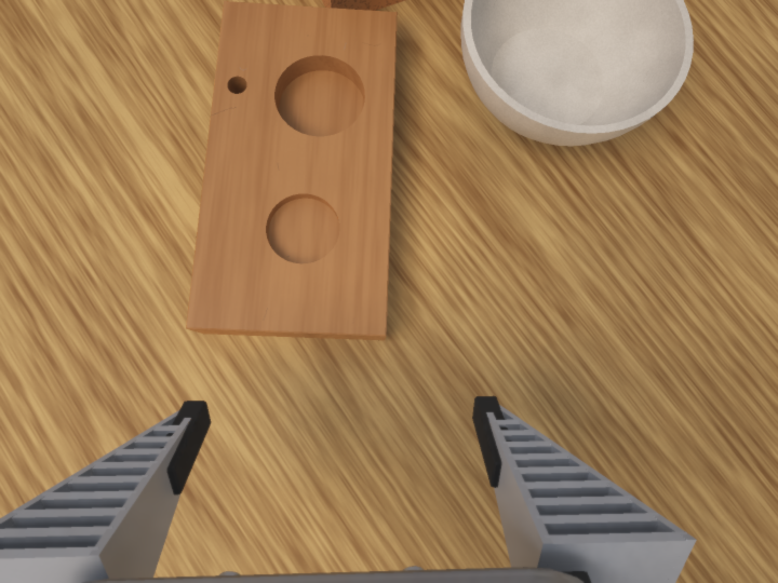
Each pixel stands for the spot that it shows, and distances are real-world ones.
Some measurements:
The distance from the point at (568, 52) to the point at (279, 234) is 16.2 cm.
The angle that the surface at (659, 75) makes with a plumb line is 19°.
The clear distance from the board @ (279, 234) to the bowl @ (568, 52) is 2.9 cm.
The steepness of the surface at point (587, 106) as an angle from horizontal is 0°.
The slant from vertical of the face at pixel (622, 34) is 35°.
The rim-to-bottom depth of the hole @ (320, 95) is 1.0 cm.
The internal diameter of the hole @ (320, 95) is 3.9 cm.
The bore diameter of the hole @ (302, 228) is 3.0 cm.
